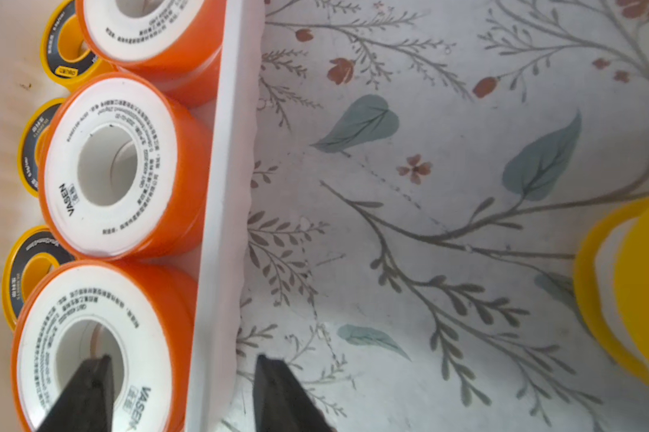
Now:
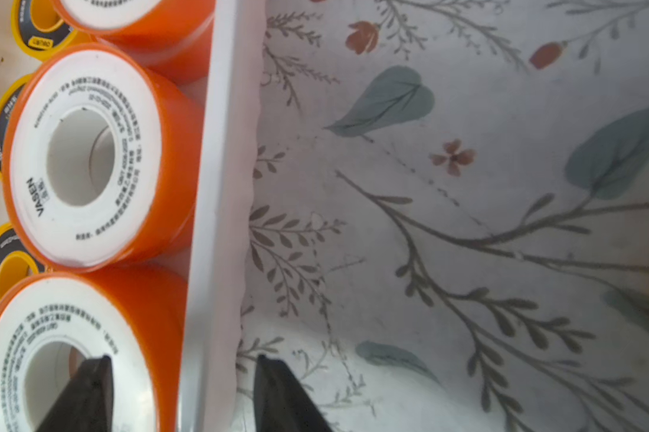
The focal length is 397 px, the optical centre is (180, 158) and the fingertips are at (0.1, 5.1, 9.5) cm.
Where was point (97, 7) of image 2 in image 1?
[122, 43]
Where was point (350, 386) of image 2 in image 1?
[333, 364]
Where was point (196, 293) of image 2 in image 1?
[205, 281]
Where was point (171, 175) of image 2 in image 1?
[184, 180]
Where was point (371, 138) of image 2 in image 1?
[348, 154]
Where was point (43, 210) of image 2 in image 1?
[74, 211]
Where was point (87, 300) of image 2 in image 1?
[113, 284]
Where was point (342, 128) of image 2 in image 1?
[325, 145]
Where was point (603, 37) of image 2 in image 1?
[527, 73]
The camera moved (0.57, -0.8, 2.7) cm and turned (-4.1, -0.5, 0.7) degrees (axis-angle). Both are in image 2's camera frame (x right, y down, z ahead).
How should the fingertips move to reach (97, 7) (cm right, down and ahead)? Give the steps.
Same point in image 1: (122, 43)
Lens distortion: small
Without the rotation = (122, 43) rotated by (4.1, 0.5, -0.7) degrees = (123, 12)
Shift in x = 123 − 97 = 26 px
Pixels from centre = 123 − 180 = -57 px
Depth = (focal length × move right − pixels from centre × move ahead) / shift = (397 × 0.57 − (-57) × 2.7) / 26 = (226.29 − (-153.9)) / 26 = 380.19 / 26 = 14.6 cm
Right of the camera ≈ -3.1 cm
Down from the camera ≈ -5.2 cm
From the fingertips = (right, down, depth) − fingertips = (-3.1, -5.2, 14.6) − (0.1, 5.1, 9.5) = (-3.2, -10.3, 5.1) cm
If I closed now, would that point be between the fingertips? no
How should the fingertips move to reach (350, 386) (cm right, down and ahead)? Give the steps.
Same point in image 1: (333, 364)
Lens distortion: small
Without the rotation = (333, 364) rotated by (4.1, 0.5, -0.7) degrees = (334, 328)
Shift in y = 328 − 386 = -58 px
Pixels from centre = 328 − 158 = 170 px
Depth = (focal length × move down − pixels from centre × move ahead) / shift = (397 × (-0.8) − 170 × 2.7) / (-58) = (-317.6 − 459) / (-58) = -776.6 / (-58) = 13.4 cm
Right of the camera ≈ 5.7 cm
Down from the camera ≈ 7.2 cm
From the fingertips = (right, down, depth) − fingertips = (5.7, 7.2, 13.4) − (0.1, 5.1, 9.5) = (5.6, 2.1, 3.9) cm
If I closed now, would that point be between the fingertips? no
